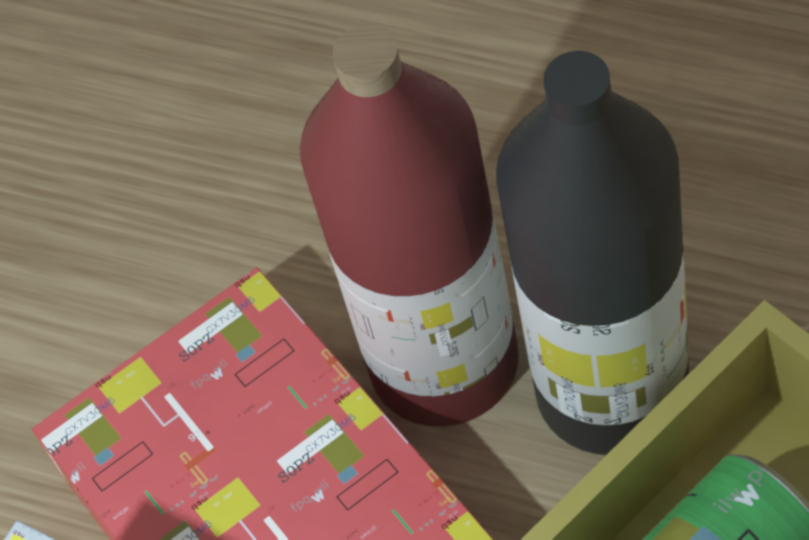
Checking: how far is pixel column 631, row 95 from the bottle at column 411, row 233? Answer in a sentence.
A string stretched from pixel column 631, row 95 to the bottle at column 411, row 233 would measure 1.1ft.

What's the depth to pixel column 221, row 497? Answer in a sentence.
Measured from the camera, pixel column 221, row 497 is 4.0ft away.

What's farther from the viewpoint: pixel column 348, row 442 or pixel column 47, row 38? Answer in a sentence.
When pixel column 348, row 442 and pixel column 47, row 38 are compared by camera distance, the farther is pixel column 47, row 38.

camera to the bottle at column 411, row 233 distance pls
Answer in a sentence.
The camera sees the bottle at column 411, row 233 at a depth of 3.6ft.

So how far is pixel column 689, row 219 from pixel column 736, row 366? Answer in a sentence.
The vector from pixel column 689, row 219 to pixel column 736, row 366 has a length of 0.5ft.

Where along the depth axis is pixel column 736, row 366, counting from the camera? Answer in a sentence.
The depth of pixel column 736, row 366 is 4.0ft.

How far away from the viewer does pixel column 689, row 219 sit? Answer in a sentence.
Along the camera's viewing axis, pixel column 689, row 219 is 4.4ft out.

